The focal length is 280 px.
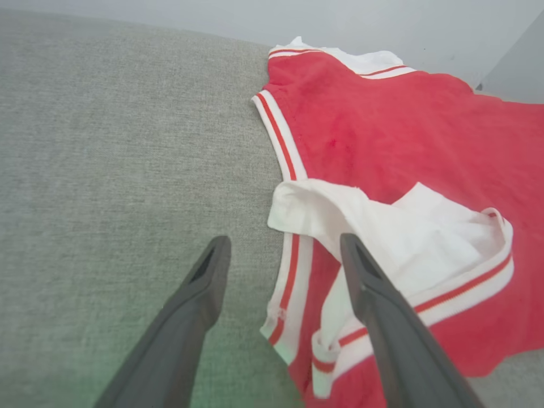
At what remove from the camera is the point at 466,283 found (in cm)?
12.0

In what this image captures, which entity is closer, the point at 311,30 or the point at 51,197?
the point at 51,197

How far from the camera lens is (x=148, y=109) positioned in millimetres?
182

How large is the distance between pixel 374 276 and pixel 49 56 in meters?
0.252

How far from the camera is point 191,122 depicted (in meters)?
0.182

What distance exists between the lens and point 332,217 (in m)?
0.126

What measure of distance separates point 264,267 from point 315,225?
3.3 centimetres

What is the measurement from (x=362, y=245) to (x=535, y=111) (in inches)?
13.29

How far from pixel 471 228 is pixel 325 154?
9.4 cm

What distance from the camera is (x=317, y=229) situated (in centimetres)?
13.7

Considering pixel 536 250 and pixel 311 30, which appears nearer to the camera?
pixel 536 250

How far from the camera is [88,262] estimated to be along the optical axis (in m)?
0.125

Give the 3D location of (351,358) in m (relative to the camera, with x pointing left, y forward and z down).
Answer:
(-0.033, 0.110, 0.065)

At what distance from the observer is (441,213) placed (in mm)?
147

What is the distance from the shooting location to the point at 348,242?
9.4cm

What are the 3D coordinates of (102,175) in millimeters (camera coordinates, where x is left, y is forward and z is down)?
(88, 149, -15)

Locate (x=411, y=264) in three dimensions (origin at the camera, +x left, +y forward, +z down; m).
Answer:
(-0.064, 0.121, 0.028)

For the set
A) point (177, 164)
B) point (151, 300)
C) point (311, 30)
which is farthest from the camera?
point (311, 30)

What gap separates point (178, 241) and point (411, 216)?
114 millimetres

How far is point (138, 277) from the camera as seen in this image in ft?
0.410

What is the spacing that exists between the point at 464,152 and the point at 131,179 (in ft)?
0.777

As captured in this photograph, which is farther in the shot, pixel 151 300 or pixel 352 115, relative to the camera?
pixel 352 115

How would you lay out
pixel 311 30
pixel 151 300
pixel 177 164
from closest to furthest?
pixel 151 300 → pixel 177 164 → pixel 311 30
